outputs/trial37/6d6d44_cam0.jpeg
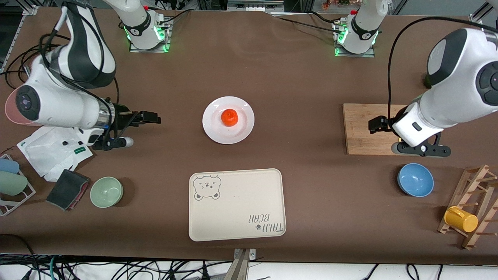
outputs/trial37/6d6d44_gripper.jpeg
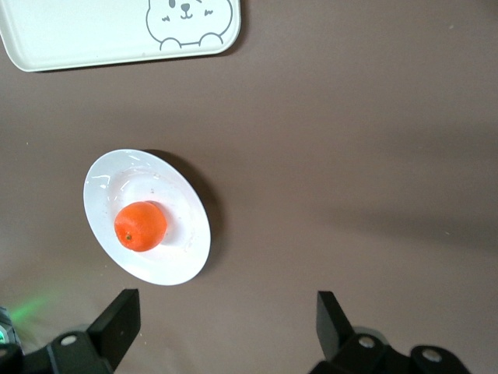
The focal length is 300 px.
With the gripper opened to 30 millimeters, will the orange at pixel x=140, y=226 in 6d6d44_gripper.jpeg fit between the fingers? Nope.
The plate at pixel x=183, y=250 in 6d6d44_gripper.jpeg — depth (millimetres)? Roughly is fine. It's 467 millimeters away.
